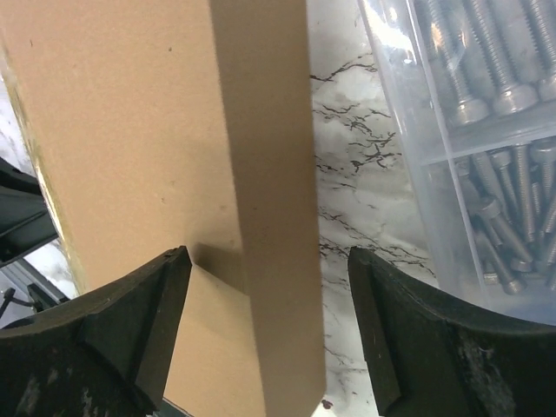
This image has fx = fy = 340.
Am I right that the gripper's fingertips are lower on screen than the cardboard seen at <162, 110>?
Yes.
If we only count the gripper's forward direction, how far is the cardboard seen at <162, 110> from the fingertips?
Looks like 35 mm.
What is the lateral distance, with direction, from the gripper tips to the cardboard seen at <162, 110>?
It's 40 mm left.
